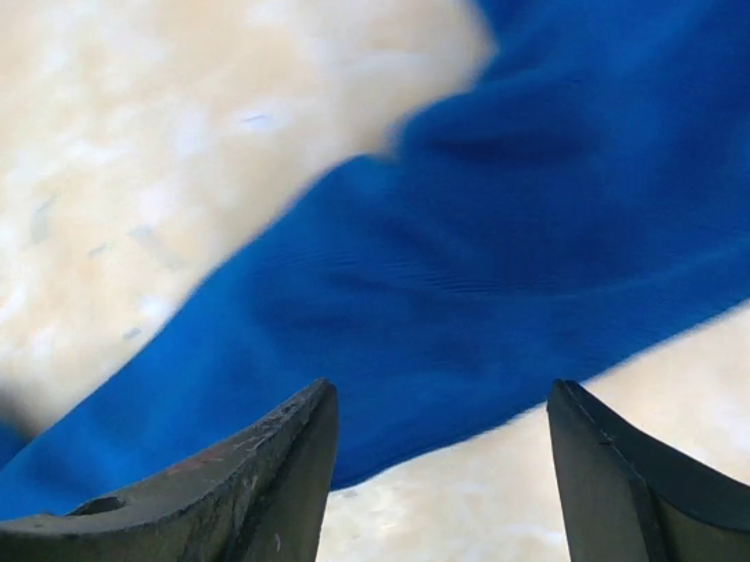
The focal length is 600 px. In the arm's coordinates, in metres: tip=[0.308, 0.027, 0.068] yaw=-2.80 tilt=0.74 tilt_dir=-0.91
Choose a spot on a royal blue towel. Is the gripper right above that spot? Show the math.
Royal blue towel: pixel (712, 121)
Going straight down, the gripper lands at: (489, 346)
Gap right in the picture ≈ 0.063 m
Gap up in the picture ≈ 0.069 m
Picture right, in the arm's axes = (cos(yaw), sin(yaw)) = (cos(-2.80), sin(-2.80)) = (-0.942, -0.335)
Picture up, in the arm's axes = (-sin(yaw), cos(yaw)) = (0.335, -0.942)
Move = gap right * picture right + gap up * picture up = 0.063 * (-0.942, -0.335) + 0.069 * (0.335, -0.942) = (-0.036, -0.086) m
New position = tip + move = (0.308, 0.027) + (-0.036, -0.086) = (0.272, -0.059) m
Distance to move = sqrt((-0.036)^2 + (-0.086)^2) = 0.093 m
Lined up (within 0.02 m)? 0.093 >= 0.02, so no
